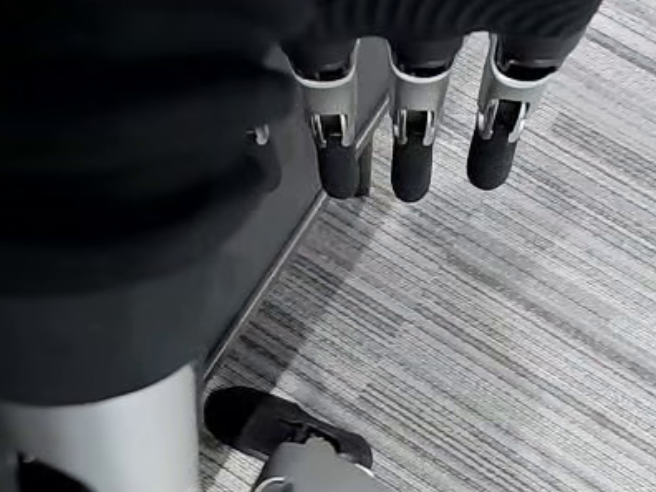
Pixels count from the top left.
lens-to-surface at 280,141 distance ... 316mm.
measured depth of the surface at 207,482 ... 547mm.
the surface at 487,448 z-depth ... 535mm.
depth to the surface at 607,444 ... 523mm.
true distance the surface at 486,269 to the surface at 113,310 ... 565mm.
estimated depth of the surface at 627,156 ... 607mm.
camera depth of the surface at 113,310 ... 63mm.
